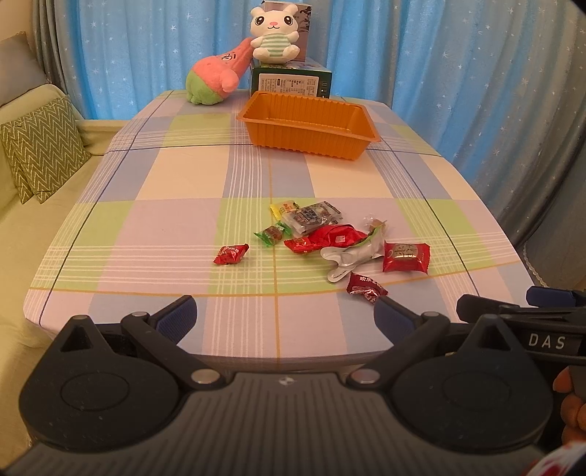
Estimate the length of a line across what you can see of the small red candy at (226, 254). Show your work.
True size ≈ 3.6 cm
Edge pixels: (216, 256), (245, 252)
Apparent size = sqrt((245 - 216)^2 + (256 - 252)^2) = 29 px
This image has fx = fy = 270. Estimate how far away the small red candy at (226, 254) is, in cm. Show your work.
Depth = focal length * true size / apparent size = 270 * 3.6 / 29 = 33.5 cm
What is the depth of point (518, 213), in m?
1.021
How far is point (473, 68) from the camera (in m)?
0.720
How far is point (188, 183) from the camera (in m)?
0.434
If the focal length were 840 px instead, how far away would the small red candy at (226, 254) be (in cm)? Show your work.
Depth = focal length * true size / apparent size = 840 * 3.6 / 29 = 104.3 cm
